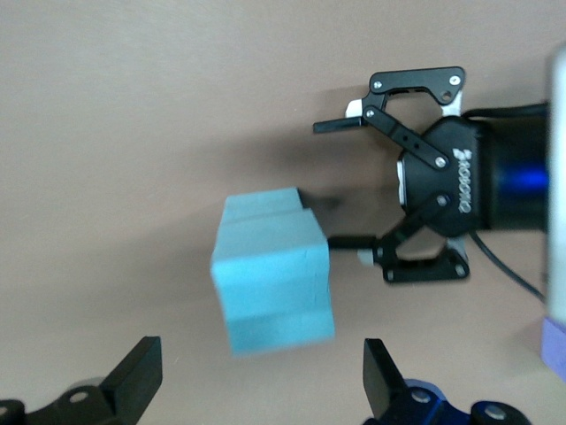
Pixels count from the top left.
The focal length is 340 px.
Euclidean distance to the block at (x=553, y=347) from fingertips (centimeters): 39.0
